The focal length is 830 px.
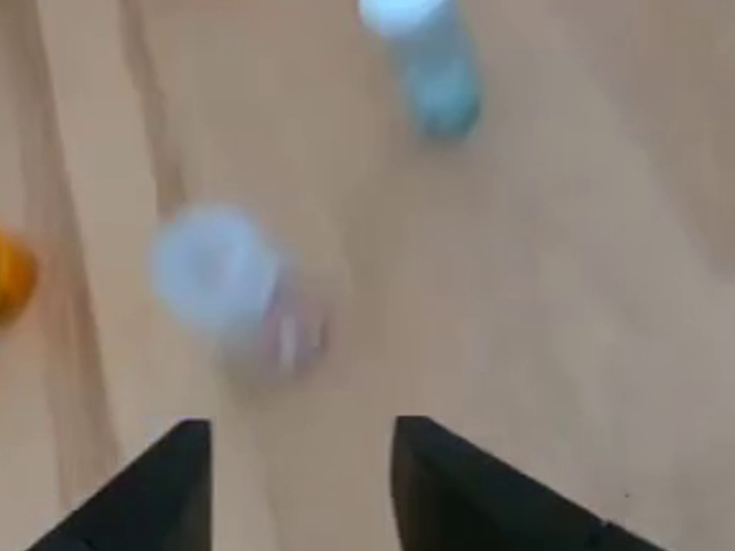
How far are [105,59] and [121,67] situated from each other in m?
0.010

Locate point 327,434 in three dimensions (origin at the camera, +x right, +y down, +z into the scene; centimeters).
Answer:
(-1.3, 4.8, 25.1)

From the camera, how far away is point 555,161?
0.267 meters

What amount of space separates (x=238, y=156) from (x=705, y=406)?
169 mm

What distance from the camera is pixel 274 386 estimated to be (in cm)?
26.2

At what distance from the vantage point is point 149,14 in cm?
34.2

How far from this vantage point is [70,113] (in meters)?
0.334

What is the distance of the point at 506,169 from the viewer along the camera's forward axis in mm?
270

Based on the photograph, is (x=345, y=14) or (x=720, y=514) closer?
(x=720, y=514)

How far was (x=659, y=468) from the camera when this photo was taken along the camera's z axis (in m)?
0.226

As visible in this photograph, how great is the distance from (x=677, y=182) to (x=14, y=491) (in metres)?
0.234

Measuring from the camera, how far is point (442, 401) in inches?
9.71

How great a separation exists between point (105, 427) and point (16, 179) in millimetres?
122

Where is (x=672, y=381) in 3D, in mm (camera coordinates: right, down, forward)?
(79, 28, 233)

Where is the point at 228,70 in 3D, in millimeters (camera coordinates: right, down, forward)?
(-54, -79, 318)

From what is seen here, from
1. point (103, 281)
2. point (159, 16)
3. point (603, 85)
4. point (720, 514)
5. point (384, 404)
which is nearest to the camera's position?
point (720, 514)

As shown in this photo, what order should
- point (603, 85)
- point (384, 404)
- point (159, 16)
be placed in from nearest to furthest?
point (384, 404) → point (603, 85) → point (159, 16)

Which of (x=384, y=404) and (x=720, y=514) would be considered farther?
(x=384, y=404)

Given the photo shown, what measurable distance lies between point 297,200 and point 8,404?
12.9 centimetres

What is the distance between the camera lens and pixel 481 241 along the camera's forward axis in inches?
10.36

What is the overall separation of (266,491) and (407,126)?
129 mm

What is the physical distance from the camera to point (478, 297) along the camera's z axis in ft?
0.840

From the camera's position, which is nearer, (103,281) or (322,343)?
(322,343)
